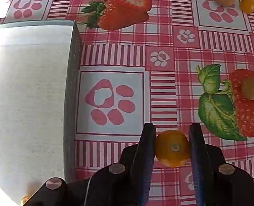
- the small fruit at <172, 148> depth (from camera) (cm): 11.1
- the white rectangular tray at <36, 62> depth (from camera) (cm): 20.6
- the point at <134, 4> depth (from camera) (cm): 22.3
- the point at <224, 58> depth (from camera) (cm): 20.3
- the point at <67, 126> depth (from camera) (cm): 16.4
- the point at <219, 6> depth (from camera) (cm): 22.0
